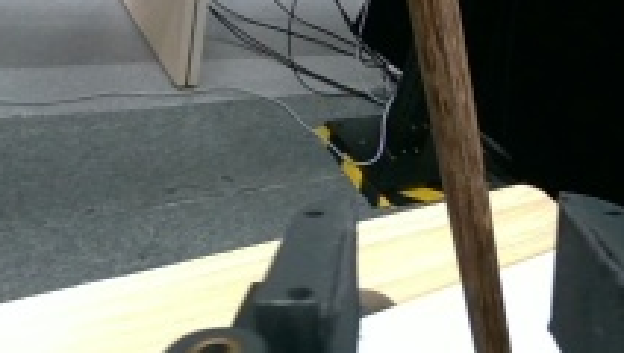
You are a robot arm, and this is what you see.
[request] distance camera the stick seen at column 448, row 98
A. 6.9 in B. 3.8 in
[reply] B
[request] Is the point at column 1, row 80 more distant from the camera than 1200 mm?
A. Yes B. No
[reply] A
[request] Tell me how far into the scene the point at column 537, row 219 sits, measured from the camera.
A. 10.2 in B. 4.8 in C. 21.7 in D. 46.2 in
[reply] C
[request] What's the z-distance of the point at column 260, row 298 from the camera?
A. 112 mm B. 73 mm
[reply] B
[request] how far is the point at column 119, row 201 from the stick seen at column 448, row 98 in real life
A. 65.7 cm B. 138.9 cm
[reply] B
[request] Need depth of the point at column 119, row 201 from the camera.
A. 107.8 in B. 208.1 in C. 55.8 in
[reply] C
